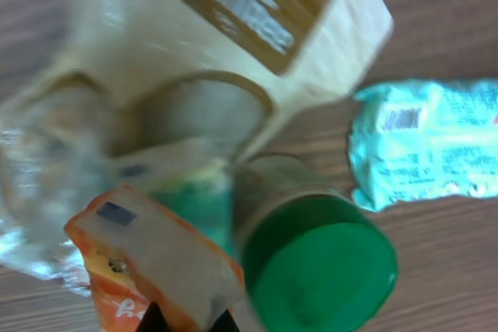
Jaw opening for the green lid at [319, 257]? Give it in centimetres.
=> It's about 6.1 centimetres across.
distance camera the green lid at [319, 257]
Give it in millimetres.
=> The camera is 140 millimetres from the green lid at [319, 257].
